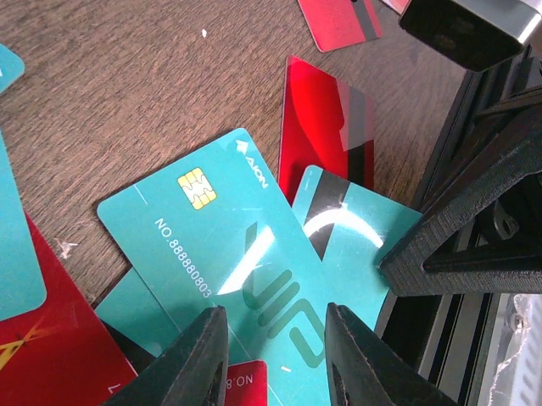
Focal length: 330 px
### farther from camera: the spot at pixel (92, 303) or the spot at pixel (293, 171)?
spot at pixel (293, 171)

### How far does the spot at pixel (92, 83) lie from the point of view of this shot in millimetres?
91

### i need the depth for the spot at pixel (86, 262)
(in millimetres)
85

